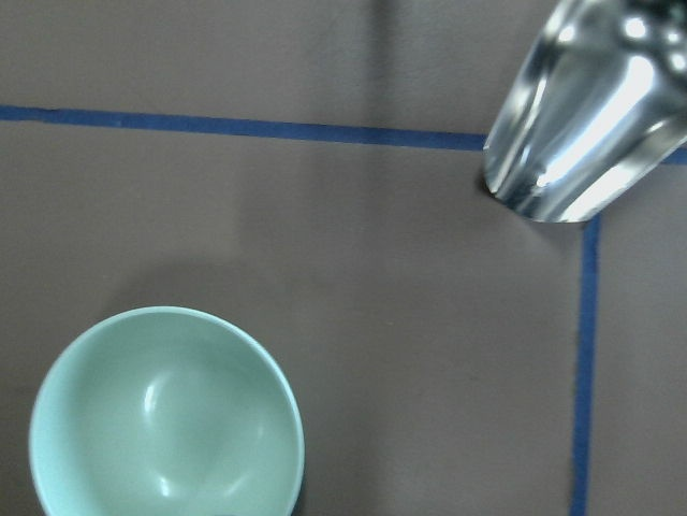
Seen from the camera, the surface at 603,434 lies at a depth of 29 centimetres.
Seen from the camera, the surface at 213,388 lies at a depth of 30 centimetres.
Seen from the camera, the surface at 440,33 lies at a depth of 30 centimetres.
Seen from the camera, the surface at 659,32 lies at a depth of 27 centimetres.
